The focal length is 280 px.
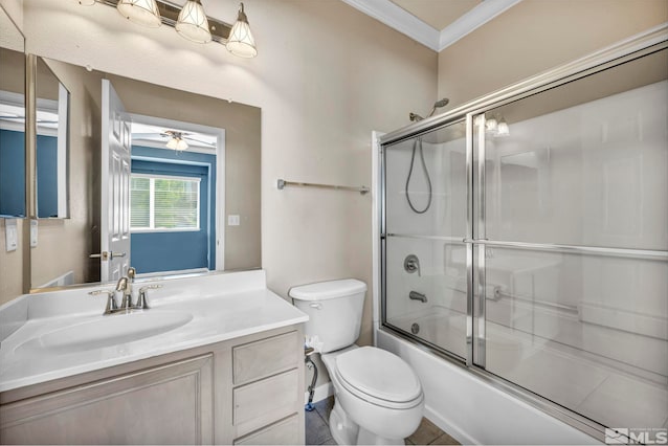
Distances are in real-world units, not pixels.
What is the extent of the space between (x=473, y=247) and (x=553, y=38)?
1383 millimetres

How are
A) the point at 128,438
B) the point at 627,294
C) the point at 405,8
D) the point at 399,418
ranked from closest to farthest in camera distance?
the point at 128,438, the point at 399,418, the point at 627,294, the point at 405,8

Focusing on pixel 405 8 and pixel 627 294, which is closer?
pixel 627 294

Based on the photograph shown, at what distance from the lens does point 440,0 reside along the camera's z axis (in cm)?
194

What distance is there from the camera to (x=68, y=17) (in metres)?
1.13

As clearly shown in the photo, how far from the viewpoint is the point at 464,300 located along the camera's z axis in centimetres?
171

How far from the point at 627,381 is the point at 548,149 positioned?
4.25ft

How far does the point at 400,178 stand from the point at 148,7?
1656 millimetres

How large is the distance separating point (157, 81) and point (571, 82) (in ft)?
5.99

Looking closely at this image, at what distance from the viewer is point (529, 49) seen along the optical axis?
1806 millimetres

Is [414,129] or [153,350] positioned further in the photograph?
[414,129]

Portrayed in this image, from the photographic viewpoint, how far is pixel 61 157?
1104mm

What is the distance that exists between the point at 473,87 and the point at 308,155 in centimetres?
142

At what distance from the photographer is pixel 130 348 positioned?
86 centimetres

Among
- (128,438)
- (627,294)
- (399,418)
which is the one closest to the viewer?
(128,438)

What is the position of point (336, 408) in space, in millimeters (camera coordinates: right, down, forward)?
(15, 1046, 1574)

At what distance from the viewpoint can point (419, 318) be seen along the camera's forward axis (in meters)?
1.97

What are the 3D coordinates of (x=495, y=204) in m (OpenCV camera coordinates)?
(0.97, -0.11, 1.68)

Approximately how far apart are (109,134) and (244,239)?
74cm

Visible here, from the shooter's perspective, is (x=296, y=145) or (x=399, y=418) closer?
(x=399, y=418)

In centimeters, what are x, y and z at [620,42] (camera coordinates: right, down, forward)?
(101, -64, 99)

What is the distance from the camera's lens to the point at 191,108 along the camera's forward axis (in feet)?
4.54

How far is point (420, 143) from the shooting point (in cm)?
194
